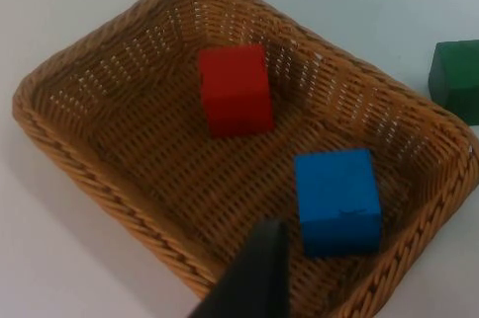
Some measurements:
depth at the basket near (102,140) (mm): 469
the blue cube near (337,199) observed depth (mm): 376
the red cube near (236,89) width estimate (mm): 51
